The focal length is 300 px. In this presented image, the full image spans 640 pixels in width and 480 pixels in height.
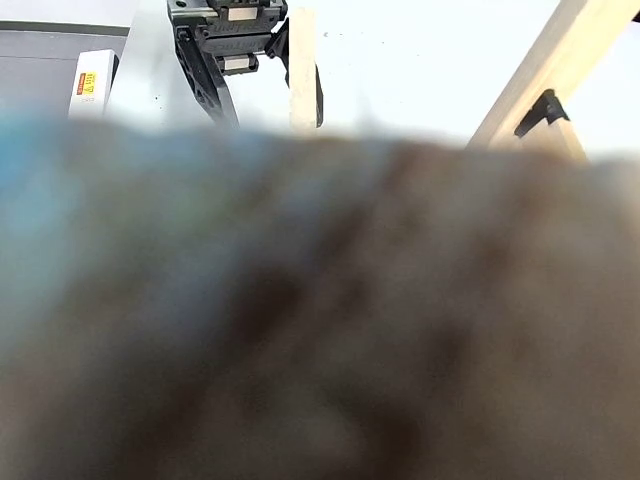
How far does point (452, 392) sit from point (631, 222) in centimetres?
10.4

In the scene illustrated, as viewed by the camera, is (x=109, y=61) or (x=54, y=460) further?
(x=109, y=61)

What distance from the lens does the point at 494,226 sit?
0.327ft

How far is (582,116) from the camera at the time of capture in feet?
1.352

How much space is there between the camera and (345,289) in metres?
0.086

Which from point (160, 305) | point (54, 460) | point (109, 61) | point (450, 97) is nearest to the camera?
point (54, 460)

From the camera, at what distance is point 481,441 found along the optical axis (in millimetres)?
64

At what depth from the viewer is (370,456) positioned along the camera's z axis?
6.4cm

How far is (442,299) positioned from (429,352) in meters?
0.016

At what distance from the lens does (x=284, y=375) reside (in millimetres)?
70

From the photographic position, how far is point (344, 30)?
0.431 meters

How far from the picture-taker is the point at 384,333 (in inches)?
3.11

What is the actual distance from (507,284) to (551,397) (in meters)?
0.030

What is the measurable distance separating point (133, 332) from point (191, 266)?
0.022 meters

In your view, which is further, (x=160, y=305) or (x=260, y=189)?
(x=260, y=189)

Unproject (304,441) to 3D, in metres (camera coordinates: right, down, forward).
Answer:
(-0.002, 0.038, 0.063)

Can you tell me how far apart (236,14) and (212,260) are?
0.218 metres

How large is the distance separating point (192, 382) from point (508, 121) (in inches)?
8.59

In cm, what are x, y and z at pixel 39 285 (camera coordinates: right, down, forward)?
(-7.1, 0.7, 7.9)

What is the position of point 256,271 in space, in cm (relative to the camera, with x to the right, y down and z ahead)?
(-1.6, 0.4, 8.5)

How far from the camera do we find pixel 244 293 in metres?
0.081

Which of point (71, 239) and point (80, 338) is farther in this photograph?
point (71, 239)

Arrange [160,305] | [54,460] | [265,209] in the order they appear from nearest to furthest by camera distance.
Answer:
[54,460] → [160,305] → [265,209]
